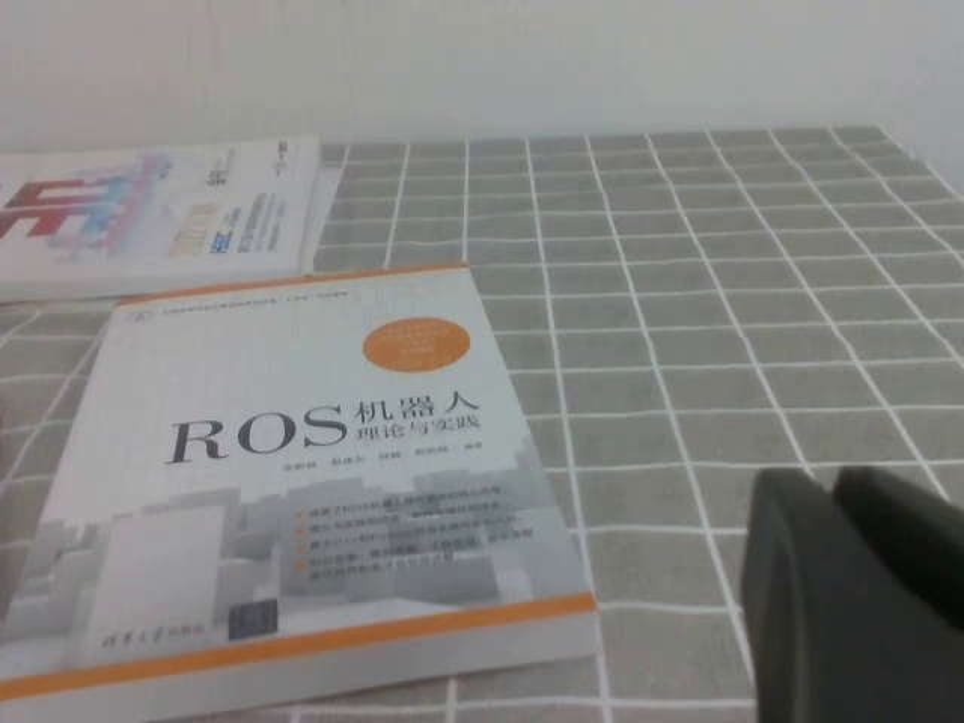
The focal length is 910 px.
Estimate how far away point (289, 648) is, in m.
0.276
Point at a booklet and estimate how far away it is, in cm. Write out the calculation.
Position in the image: (303, 503)
Opposite edges: (40, 523), (537, 455)
Apparent size = √((537 − 40)² + (523 − 455)²) = 502 px
Actual size ≈ 18.1 cm
Depth = focal length × actual size / apparent size = 910 × 18.1 / 502 = 32.8 cm
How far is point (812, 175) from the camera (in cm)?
64.7
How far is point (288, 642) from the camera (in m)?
0.278
